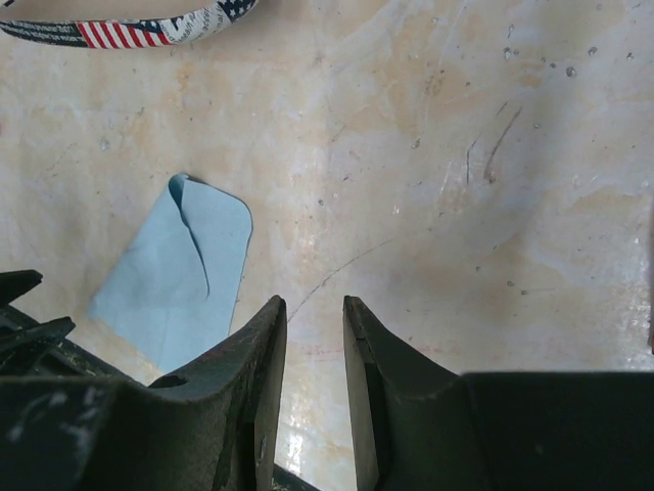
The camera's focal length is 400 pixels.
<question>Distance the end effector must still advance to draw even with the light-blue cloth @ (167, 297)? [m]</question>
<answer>Approx. 0.059 m.</answer>
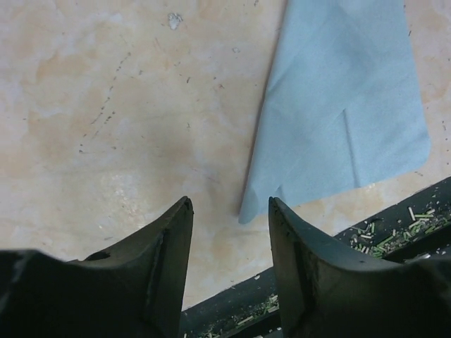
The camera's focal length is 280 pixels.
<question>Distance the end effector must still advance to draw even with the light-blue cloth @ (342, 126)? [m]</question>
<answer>Approx. 0.048 m.</answer>
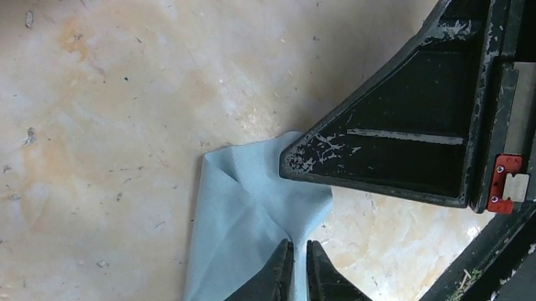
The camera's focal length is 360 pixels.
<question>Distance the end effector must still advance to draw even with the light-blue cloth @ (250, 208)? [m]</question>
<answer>Approx. 0.025 m.</answer>
